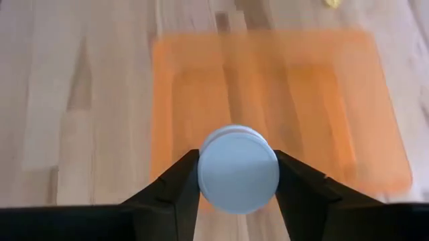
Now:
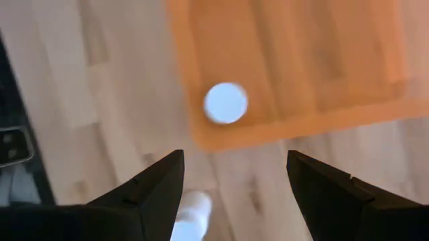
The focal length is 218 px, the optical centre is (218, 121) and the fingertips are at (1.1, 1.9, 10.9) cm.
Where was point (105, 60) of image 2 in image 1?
[85, 108]
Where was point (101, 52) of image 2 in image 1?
[83, 100]
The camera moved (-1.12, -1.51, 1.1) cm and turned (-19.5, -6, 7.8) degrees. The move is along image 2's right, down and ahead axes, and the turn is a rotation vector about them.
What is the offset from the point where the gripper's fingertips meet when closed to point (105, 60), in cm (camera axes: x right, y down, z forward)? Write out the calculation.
Same point in image 1: (85, 108)
Lens distortion: small, but the point shifts too little to triangulate reliably
Depth by eye ≈ 27.9 cm
Right of the camera ≈ -14.7 cm
Down from the camera ≈ -7.9 cm
Offset = (right, down, depth) − fingertips = (-14.7, -7.9, 27.9) − (1.1, 1.9, 10.9) = (-15.8, -9.8, 17.0) cm
Would closing now pinch that exact spot? no
